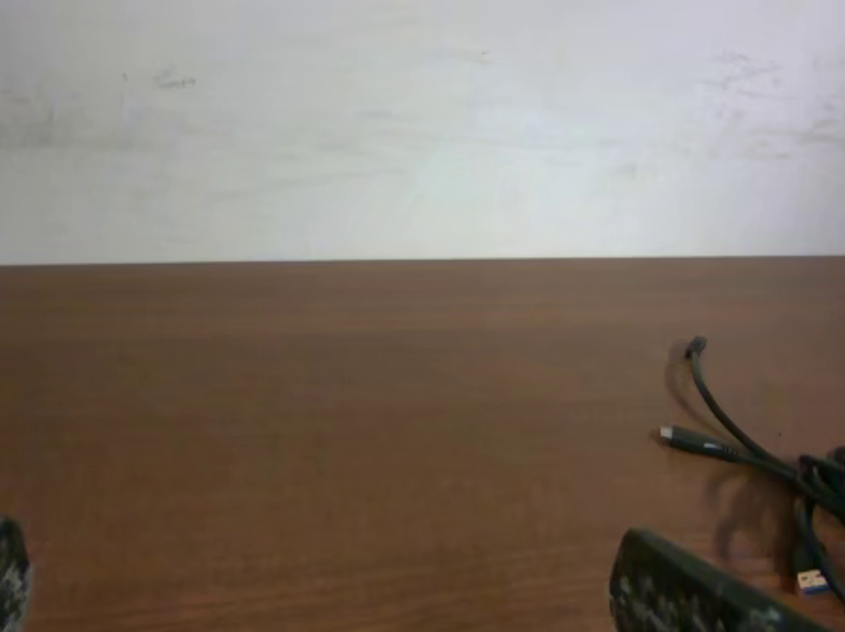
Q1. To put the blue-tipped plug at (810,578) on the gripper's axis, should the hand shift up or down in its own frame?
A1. The gripper should go down.

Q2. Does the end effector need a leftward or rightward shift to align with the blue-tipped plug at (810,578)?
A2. Should be right.

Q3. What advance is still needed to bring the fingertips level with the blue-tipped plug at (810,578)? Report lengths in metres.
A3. 0.149 m or so.

